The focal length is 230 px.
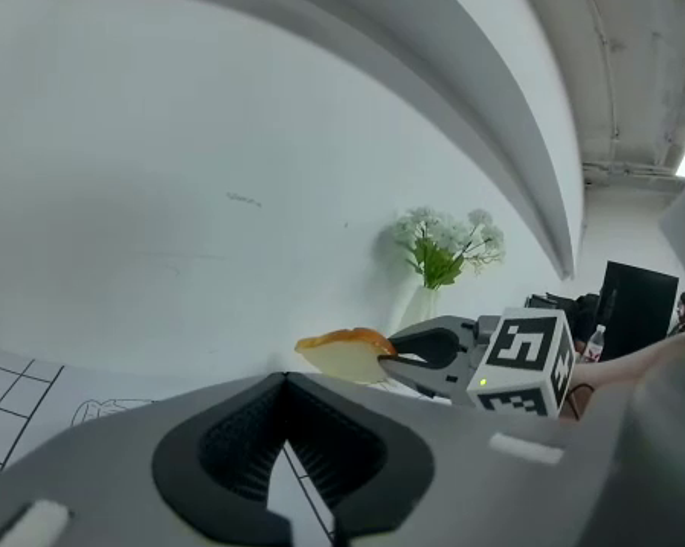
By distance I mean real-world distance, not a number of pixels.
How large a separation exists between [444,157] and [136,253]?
2.095 ft

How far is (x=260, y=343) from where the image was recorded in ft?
1.14

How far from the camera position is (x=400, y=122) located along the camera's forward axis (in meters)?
0.41

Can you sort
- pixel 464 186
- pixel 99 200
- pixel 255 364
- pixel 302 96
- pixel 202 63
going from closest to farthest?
1. pixel 99 200
2. pixel 202 63
3. pixel 302 96
4. pixel 255 364
5. pixel 464 186

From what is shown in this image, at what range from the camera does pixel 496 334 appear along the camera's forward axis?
0.729 ft

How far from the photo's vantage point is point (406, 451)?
58mm

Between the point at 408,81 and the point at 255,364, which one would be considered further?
the point at 408,81

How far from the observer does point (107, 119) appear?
0.15 m

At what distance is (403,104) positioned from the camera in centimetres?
40.8

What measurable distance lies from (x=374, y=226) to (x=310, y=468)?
1.277 ft

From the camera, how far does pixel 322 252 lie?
37.5 centimetres

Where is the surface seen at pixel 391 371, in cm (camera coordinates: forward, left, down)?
(27.4, -6.2, 11.8)

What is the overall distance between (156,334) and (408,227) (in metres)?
0.45

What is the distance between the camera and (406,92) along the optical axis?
0.41m

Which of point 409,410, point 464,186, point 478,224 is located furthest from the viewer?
point 464,186

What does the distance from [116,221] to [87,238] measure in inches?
1.79

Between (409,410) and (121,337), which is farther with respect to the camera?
(121,337)

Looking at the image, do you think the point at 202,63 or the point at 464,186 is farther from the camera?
the point at 464,186

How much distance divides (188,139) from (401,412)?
33.6cm

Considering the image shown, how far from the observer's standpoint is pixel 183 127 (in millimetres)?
212

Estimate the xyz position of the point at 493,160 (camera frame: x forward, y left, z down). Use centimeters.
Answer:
(67.8, -51.2, -35.9)

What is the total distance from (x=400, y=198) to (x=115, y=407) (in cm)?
57.1

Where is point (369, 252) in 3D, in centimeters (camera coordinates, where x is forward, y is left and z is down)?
(43.6, -5.2, -4.0)
